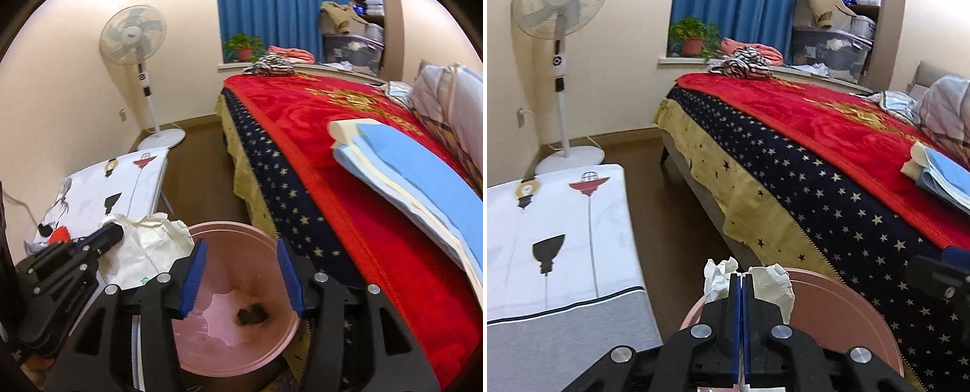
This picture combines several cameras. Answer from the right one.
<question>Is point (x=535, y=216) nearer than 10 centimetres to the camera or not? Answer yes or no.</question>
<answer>No.</answer>
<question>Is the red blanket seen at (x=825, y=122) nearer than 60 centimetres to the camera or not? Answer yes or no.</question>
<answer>Yes.</answer>
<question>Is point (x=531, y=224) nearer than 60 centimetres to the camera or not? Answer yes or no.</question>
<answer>Yes.</answer>
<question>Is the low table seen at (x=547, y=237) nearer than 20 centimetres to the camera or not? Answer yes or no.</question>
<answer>No.</answer>
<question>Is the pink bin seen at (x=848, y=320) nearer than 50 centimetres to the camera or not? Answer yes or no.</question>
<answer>Yes.</answer>
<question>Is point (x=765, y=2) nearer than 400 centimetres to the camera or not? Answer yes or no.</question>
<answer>Yes.</answer>
